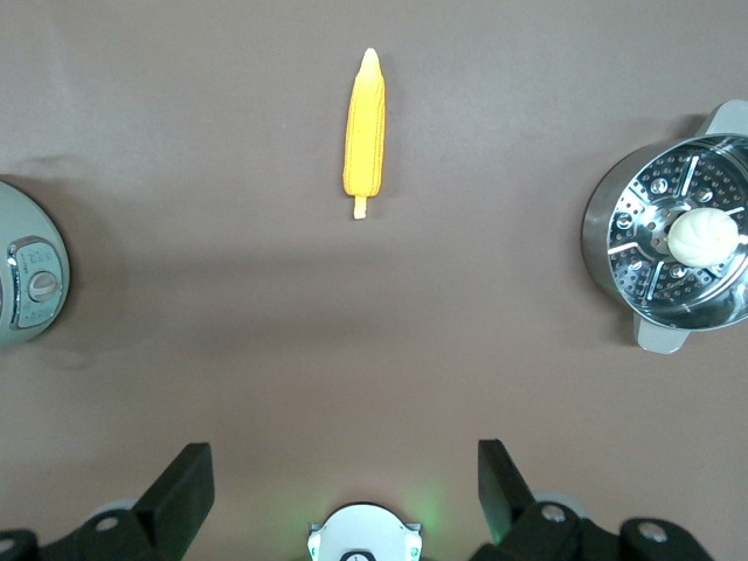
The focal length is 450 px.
Do you know how wide the corn at [366, 116] is?
A. 0.071 meters B. 0.050 meters C. 0.100 meters
B.
Estimate the actual length of the corn at [366, 116].
A. 0.389 meters B. 0.115 meters C. 0.211 meters
C.
